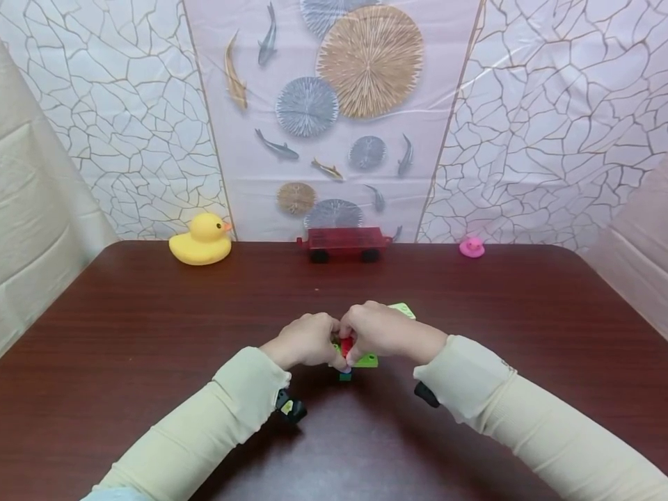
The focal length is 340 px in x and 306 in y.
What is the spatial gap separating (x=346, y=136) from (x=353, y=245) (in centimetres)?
23.0

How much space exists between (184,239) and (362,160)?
1.265 ft

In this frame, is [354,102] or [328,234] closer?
[354,102]

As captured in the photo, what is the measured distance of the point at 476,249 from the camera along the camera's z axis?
0.691 metres

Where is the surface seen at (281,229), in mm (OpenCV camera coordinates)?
(-114, -49, 712)

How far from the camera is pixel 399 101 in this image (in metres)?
0.532

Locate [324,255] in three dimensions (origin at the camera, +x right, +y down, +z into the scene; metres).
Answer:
(-0.021, 0.010, 0.673)

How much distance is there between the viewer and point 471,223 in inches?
28.03

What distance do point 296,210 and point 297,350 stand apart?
0.380 meters

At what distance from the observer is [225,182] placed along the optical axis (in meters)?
0.636

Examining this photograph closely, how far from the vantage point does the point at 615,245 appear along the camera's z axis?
0.639 m

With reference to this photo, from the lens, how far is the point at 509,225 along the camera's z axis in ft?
2.359

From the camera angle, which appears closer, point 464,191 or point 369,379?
point 369,379

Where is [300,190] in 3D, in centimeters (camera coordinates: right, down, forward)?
(-6.5, -12.8, 64.4)

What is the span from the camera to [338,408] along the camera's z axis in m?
0.433

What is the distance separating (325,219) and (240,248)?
0.649ft

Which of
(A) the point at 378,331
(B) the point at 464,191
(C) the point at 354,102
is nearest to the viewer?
(A) the point at 378,331

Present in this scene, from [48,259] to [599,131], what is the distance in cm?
92.3

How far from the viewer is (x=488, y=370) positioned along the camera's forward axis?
30.7cm

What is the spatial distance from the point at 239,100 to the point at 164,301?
40.4cm

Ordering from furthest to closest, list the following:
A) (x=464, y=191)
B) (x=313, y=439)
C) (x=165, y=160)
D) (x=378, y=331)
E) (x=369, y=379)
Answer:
(x=464, y=191)
(x=165, y=160)
(x=369, y=379)
(x=313, y=439)
(x=378, y=331)

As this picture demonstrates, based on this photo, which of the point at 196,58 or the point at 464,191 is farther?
the point at 464,191

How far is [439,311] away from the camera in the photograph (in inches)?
22.77
